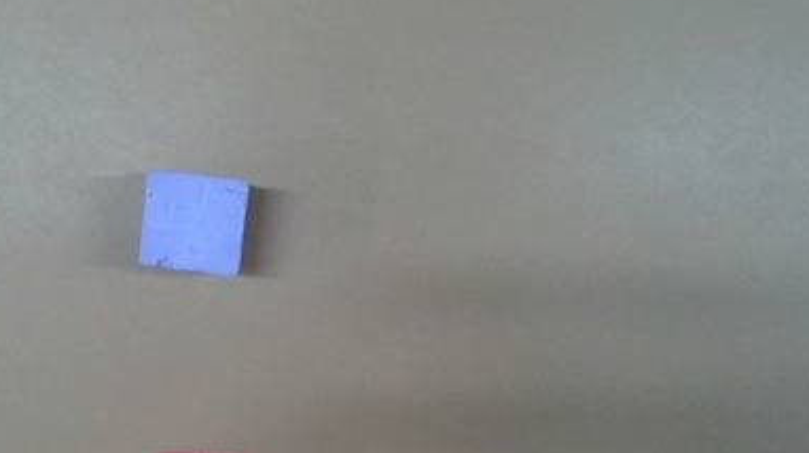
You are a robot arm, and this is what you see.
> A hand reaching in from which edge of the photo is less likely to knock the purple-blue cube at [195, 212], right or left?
right
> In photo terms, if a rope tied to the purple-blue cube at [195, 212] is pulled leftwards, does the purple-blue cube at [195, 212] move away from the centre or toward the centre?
away from the centre
